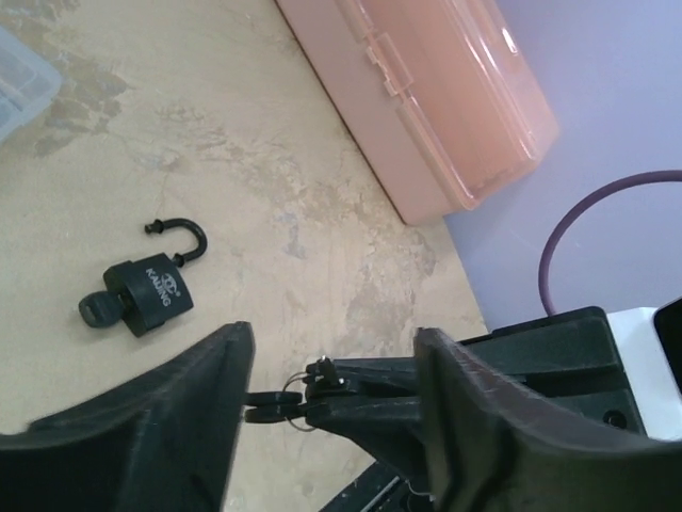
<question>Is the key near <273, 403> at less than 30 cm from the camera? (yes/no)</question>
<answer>Yes.</answer>
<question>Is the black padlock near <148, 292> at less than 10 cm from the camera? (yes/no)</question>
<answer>No.</answer>
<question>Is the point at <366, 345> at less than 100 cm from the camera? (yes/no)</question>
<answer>Yes.</answer>
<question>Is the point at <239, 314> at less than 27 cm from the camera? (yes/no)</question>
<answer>No.</answer>
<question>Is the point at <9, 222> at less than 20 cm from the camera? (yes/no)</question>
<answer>No.</answer>
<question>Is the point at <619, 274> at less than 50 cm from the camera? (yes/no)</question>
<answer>No.</answer>
